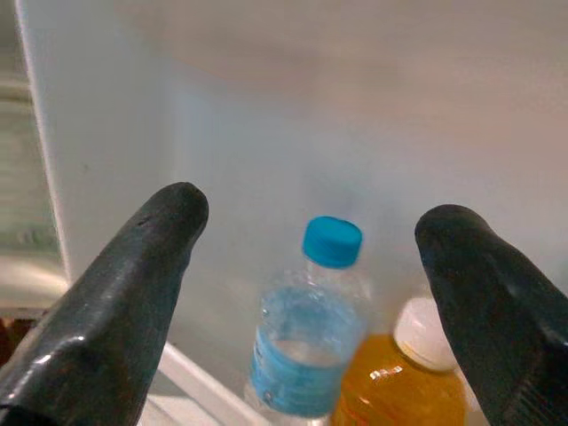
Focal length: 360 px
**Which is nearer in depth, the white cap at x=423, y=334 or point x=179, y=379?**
white cap at x=423, y=334

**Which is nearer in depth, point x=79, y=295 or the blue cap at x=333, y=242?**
point x=79, y=295

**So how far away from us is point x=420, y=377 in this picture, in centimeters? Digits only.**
14.3

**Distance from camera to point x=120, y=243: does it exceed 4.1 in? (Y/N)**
N

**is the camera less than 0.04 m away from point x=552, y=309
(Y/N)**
N

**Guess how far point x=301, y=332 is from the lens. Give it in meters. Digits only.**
0.175

